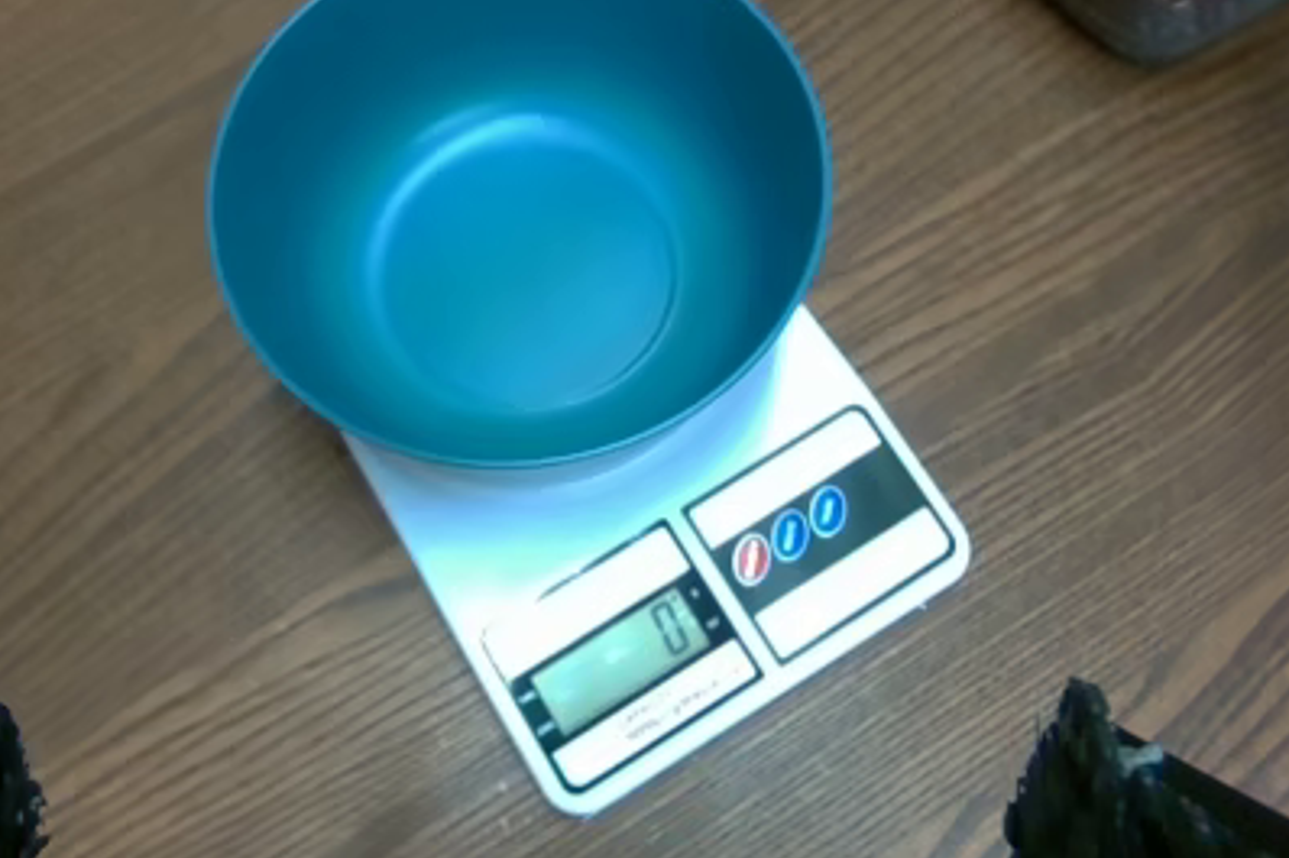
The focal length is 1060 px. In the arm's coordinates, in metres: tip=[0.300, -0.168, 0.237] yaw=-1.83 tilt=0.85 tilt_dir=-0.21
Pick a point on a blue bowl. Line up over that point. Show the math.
Blue bowl: at (523, 160)
Going straight down, the gripper lands at: (585, 807)
Gap right in the picture ≈ -0.019 m
Gap up in the picture ≈ 0.201 m
Picture right, in the arm's axes = (cos(yaw), sin(yaw)) = (cos(-1.83), sin(-1.83)) = (-0.256, -0.967)
Picture up, in the arm's axes = (-sin(yaw), cos(yaw)) = (0.967, -0.256)
Move = gap right * picture right + gap up * picture up = -0.019 * (-0.256, -0.967) + 0.201 * (0.967, -0.256) = (0.199, -0.033) m
Goal = tip + move = (0.300, -0.168) + (0.199, -0.033) = (0.499, -0.201) m
Distance to move = sqrt(0.199^2 + (-0.033)^2) = 0.202 m
Lined up before the move (within 0.02 m)? 0.202 >= 0.02, so no
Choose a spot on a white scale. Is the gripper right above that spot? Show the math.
White scale: at (659, 574)
Going straight down, the gripper lands at: (585, 807)
Gap right in the picture ≈ 0.023 m
Gap up in the picture ≈ 0.067 m
Picture right, in the arm's axes = (cos(yaw), sin(yaw)) = (cos(-1.83), sin(-1.83)) = (-0.256, -0.967)
Picture up, in the arm's axes = (-sin(yaw), cos(yaw)) = (0.967, -0.256)
Move = gap right * picture right + gap up * picture up = 0.023 * (-0.256, -0.967) + 0.067 * (0.967, -0.256) = (0.059, -0.039) m
Goal = tip + move = (0.300, -0.168) + (0.059, -0.039) = (0.359, -0.207) m
Distance to move = sqrt(0.059^2 + (-0.039)^2) = 0.071 m
Lined up (within 0.02 m)? 0.071 >= 0.02, so no
